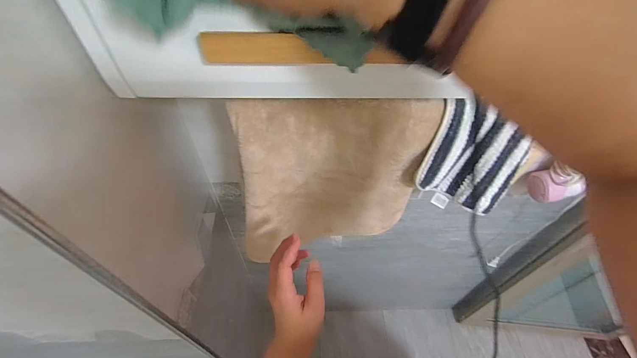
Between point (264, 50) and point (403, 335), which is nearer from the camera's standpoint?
point (264, 50)

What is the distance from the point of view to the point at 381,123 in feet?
1.38

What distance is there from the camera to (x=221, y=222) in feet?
2.40

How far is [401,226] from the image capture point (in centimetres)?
85.3

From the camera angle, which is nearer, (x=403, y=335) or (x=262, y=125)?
(x=262, y=125)

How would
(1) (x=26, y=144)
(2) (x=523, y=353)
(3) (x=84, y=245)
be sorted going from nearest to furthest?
(1) (x=26, y=144) → (3) (x=84, y=245) → (2) (x=523, y=353)

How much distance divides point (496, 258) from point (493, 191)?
55.4 cm

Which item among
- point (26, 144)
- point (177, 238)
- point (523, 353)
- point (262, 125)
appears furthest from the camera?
point (523, 353)

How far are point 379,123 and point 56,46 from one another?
35.7 centimetres

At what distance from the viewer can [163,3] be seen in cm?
22.7

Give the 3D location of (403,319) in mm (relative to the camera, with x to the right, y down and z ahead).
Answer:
(404, 669, 1406)

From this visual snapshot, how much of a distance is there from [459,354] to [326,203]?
1.26 metres

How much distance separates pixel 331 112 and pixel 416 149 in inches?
5.95

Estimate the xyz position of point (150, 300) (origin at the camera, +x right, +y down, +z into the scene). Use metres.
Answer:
(-0.232, 0.168, 0.406)

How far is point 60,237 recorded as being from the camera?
26.1 centimetres

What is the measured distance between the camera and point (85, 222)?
29.3 centimetres

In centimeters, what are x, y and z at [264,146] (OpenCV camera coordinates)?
(-7.5, -4.5, 41.1)

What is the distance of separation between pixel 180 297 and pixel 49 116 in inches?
13.94

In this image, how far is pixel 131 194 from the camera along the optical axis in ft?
1.22

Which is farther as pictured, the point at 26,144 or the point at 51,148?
the point at 51,148

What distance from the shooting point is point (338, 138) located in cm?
43.3

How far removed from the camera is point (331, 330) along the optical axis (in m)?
1.32

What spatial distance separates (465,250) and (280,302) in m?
0.84
